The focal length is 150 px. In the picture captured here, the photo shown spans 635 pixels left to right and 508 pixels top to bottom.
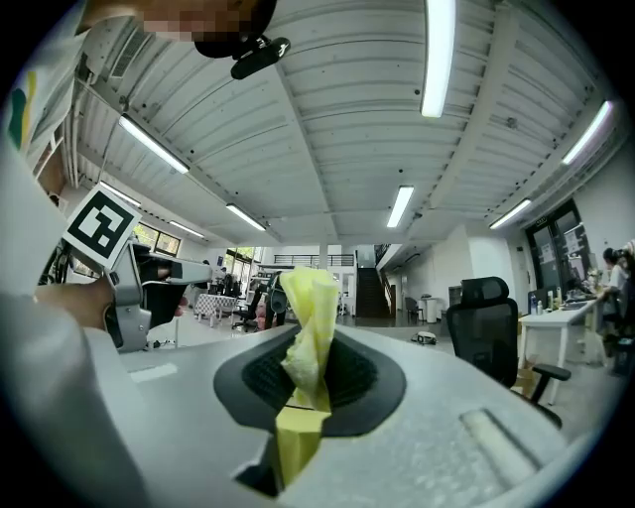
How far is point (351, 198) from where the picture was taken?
2615mm

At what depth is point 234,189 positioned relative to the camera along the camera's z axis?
8.090 ft

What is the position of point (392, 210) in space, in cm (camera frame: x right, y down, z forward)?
(123.3, -64.1, 219.3)

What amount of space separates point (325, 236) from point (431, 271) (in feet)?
11.757

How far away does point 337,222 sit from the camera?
352.1 centimetres

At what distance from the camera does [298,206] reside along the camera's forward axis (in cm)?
298.1

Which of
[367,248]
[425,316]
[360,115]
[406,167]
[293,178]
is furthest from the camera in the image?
[367,248]

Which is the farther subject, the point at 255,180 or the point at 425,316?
the point at 425,316

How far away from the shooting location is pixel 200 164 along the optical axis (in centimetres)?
181.4

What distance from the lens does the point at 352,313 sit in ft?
17.391

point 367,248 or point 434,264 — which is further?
point 367,248

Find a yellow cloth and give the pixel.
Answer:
(311,314)

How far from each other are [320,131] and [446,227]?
3.651 metres

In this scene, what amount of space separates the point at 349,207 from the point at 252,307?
3.119 meters

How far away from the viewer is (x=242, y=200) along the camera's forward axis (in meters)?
2.841

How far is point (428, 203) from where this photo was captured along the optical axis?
233.0 centimetres

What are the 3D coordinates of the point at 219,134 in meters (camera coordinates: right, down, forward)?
(-1.196, -1.459, 1.392)

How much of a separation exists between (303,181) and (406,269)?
577.0cm
